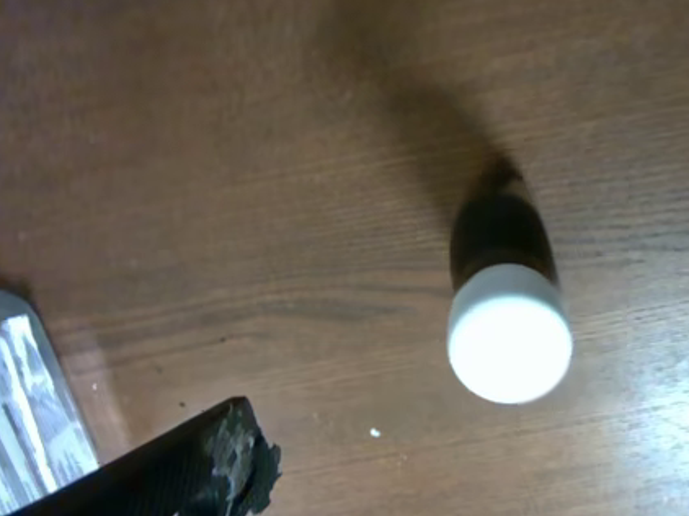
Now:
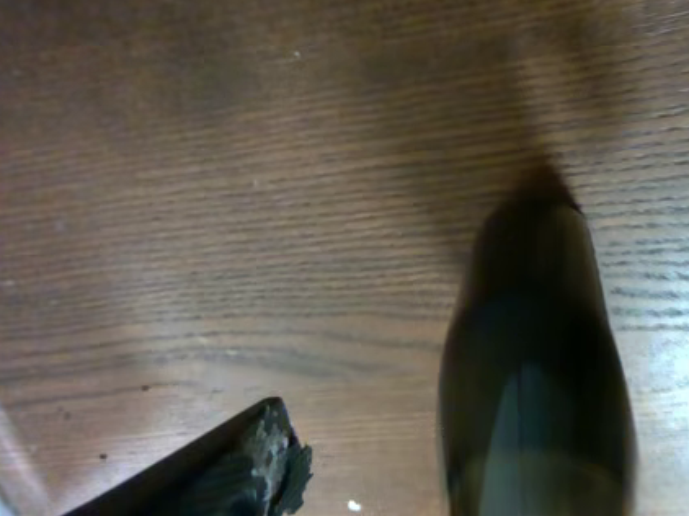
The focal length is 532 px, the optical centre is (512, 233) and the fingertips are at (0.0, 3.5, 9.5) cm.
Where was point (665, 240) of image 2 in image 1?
[585, 202]
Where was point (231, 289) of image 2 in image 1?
[292, 256]
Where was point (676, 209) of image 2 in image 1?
[588, 181]
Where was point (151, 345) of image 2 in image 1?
[230, 304]
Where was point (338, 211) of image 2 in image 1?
[370, 195]
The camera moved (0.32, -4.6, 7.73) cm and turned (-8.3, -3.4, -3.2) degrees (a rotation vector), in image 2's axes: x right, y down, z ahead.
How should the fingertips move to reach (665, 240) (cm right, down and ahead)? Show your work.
Same point in image 1: (585, 202)
Lens distortion: small
With the camera's turn undone = (585, 202) rotated by (8.3, 3.4, 3.2) degrees = (623, 128)
Disparity in y = 128 - 240 = -112 px
Pixels from centre = 128 - 233 = -105 px
Depth = (focal length * move down - pixels from centre * move ahead) / disparity = (532 * (-4.6) - (-105) * 7.73) / (-112) = (-2447.2 - (-811.65)) / (-112) = -1635.55 / (-112) = 14.6 cm
Right of the camera = (x - centre x) * depth / focal length = (665 - 512) * 14.6 / 532 = 4.2 cm
Down from the camera = (y - centre y) * depth / focal length = (240 - 233) * 14.6 / 532 = 0.2 cm
Offset = (right, down, depth) - fingertips = (4.2, 0.2, 14.6) - (0.0, 3.5, 9.5) = (4.2, -3.3, 5.1) cm
Between the fingers? no
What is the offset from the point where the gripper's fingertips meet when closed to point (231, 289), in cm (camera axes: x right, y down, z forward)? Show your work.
Same point in image 1: (292, 256)
Lens distortion: small
With the camera's turn undone = (292, 256) rotated by (8.3, 3.4, 3.2) degrees = (328, 168)
Disparity in y = 168 - 289 = -121 px
Pixels from centre = 168 - 233 = -65 px
Depth = (focal length * move down - pixels from centre * move ahead) / disparity = (532 * (-4.6) - (-65) * 7.73) / (-121) = (-2447.2 - (-502.45)) / (-121) = -1944.75 / (-121) = 16.1 cm
Right of the camera = (x - centre x) * depth / focal length = (231 - 512) * 16.1 / 532 = -8.5 cm
Down from the camera = (y - centre y) * depth / focal length = (289 - 233) * 16.1 / 532 = 1.7 cm
Offset = (right, down, depth) - fingertips = (-8.5, 1.7, 16.1) - (0.0, 3.5, 9.5) = (-8.5, -1.8, 6.6) cm
Between the fingers? no
